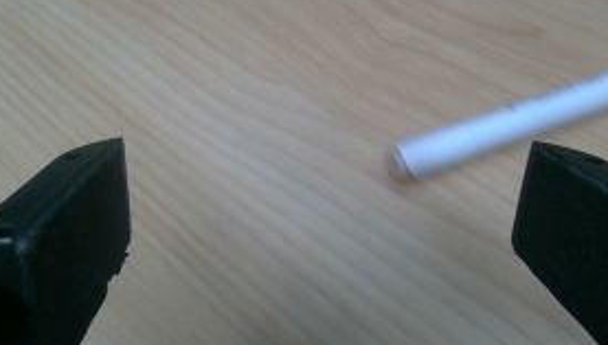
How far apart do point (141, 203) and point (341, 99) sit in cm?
8.3

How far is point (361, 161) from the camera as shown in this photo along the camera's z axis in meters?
0.169

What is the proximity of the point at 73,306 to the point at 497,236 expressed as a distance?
12.7 centimetres

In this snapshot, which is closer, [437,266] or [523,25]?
[437,266]

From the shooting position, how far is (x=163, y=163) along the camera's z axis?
6.57 inches

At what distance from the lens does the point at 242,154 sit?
6.67 inches

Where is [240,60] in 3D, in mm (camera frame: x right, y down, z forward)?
(-27, -47, 194)

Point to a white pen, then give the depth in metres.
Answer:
(567, 106), 0.173 metres

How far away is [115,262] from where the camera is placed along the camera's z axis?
0.087 m

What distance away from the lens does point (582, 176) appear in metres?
0.081

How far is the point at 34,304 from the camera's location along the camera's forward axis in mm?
62

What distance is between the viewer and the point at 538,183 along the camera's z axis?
0.091 metres

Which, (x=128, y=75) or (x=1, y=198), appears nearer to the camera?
(x=1, y=198)

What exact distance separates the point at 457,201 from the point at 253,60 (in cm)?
9.6

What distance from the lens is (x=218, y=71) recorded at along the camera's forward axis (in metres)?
0.191

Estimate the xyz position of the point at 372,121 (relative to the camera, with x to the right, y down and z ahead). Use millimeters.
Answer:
(25, -19, 179)

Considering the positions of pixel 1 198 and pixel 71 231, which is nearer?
pixel 71 231

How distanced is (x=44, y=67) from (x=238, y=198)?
10.6cm
